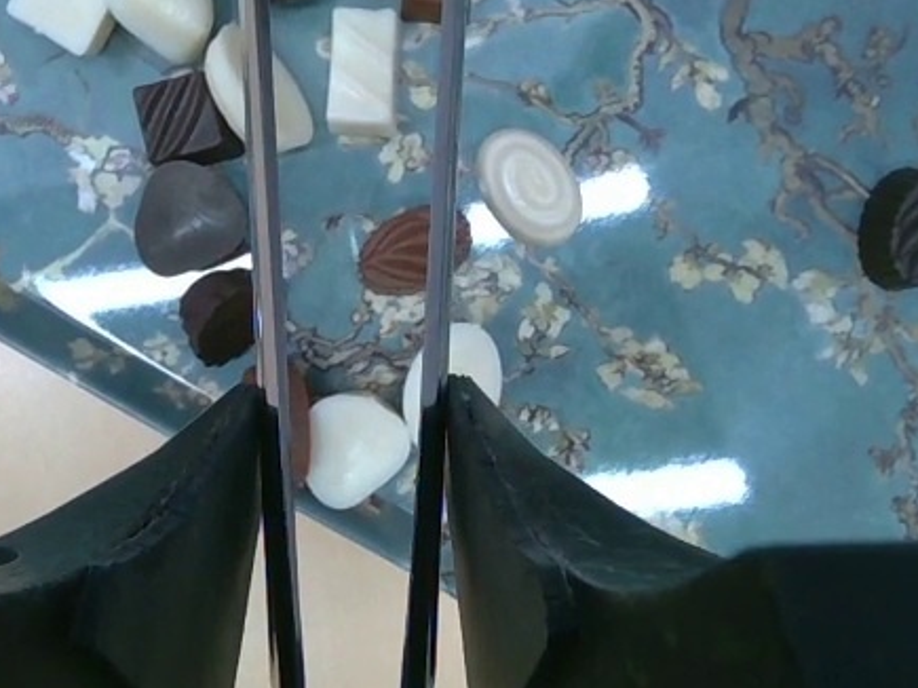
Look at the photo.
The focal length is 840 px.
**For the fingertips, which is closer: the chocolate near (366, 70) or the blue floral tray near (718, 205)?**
The chocolate is the closer one.

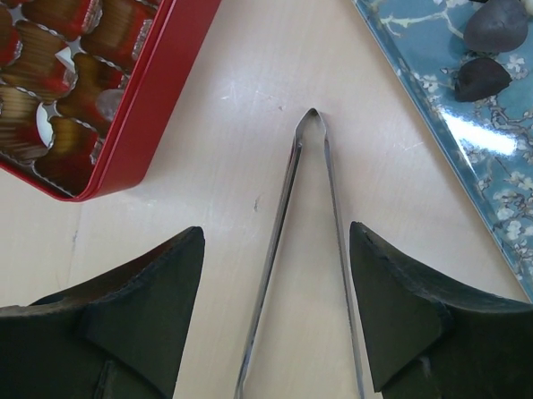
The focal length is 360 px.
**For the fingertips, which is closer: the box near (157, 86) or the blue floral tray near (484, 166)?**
The box is the closer one.

